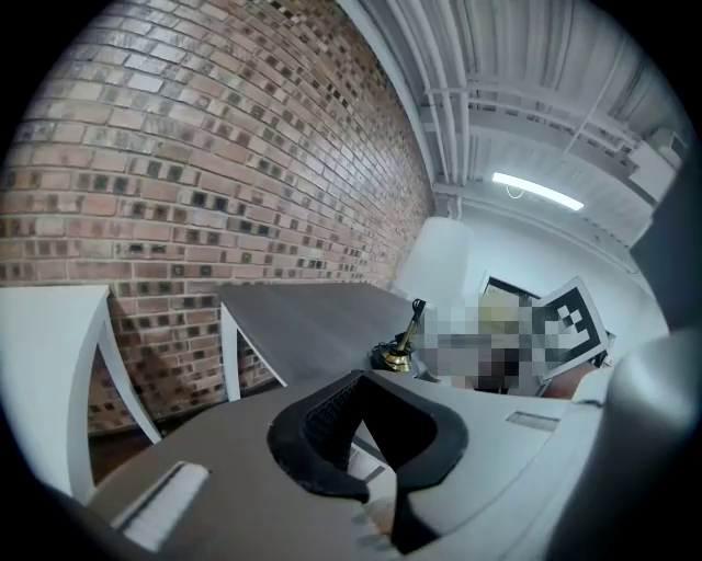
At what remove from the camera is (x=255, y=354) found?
76.7 cm

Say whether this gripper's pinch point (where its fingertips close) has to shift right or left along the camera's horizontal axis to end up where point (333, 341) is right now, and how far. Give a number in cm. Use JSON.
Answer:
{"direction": "left", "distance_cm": 6.8}

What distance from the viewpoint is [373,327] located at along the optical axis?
633mm

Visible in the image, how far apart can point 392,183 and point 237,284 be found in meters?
1.385

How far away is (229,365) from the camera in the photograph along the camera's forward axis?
598 millimetres

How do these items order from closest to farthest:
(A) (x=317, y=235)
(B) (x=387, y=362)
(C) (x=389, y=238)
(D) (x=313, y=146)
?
(B) (x=387, y=362) → (D) (x=313, y=146) → (A) (x=317, y=235) → (C) (x=389, y=238)

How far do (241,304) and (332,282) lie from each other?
69.5 centimetres

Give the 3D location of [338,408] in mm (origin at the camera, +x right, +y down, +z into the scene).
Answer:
(-9, 69, 78)

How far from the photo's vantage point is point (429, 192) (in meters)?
2.313

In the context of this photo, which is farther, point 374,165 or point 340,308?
point 374,165

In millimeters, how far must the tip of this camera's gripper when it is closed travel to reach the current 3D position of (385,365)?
320

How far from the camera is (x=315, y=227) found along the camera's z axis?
836 mm

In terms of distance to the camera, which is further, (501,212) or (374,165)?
(501,212)

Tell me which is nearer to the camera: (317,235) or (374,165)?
(317,235)

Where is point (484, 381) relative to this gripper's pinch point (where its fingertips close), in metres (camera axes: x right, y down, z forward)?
(0.121, 0.046, 0.015)

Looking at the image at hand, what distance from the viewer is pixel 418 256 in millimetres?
332

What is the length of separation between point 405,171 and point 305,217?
49.86 inches

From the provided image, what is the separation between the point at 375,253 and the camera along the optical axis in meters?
1.506

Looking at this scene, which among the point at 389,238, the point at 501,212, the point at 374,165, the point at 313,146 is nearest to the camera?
the point at 313,146

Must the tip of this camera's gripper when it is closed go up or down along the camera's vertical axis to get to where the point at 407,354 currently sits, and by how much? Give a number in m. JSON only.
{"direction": "down", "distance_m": 0.131}

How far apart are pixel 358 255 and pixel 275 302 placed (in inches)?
32.43

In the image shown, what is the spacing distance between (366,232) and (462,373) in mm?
1224

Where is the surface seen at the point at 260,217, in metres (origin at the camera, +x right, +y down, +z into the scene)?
(-0.377, -0.261, 0.584)

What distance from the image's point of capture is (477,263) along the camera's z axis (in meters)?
2.563

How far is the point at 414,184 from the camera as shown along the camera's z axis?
1.701 metres

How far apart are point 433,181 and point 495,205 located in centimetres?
104.0

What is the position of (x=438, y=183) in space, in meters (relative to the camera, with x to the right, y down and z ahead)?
(1.355, -1.618, 2.293)
